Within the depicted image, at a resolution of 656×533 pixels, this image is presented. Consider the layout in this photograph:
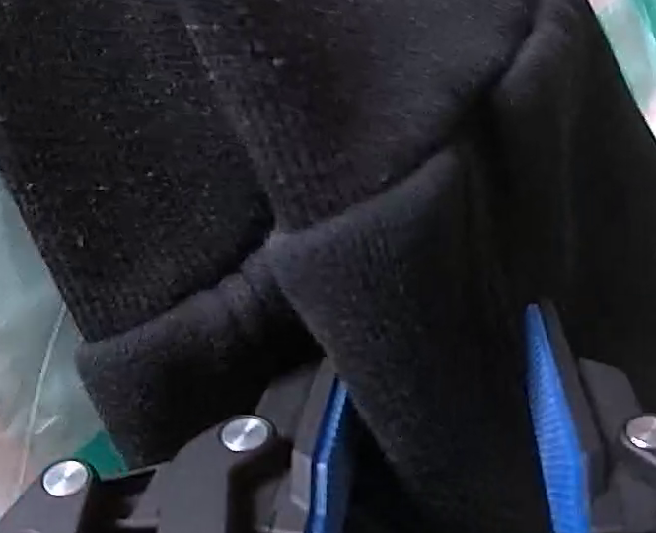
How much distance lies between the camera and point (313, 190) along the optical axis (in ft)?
0.305

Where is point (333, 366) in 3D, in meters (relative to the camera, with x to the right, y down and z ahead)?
(0.001, 0.016, 0.094)

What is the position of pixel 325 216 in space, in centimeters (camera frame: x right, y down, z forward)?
(0.0, -0.8, 9.3)

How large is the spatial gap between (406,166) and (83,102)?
0.059 meters

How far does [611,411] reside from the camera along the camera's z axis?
79 mm

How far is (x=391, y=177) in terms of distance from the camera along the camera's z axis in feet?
0.313

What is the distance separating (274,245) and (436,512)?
0.176 ft

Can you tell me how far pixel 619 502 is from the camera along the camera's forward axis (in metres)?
0.065

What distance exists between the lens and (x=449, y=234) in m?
0.096

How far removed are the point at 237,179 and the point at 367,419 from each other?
0.047m

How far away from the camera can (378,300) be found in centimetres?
9.1

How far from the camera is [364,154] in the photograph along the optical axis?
9.5cm

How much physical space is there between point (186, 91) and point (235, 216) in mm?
25

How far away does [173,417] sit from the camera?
0.101 m

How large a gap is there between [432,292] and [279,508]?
0.041 meters

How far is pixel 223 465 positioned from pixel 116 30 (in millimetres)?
80

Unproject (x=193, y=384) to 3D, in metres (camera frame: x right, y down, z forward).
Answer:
(-0.023, 0.020, 0.101)

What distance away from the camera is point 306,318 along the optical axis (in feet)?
0.307
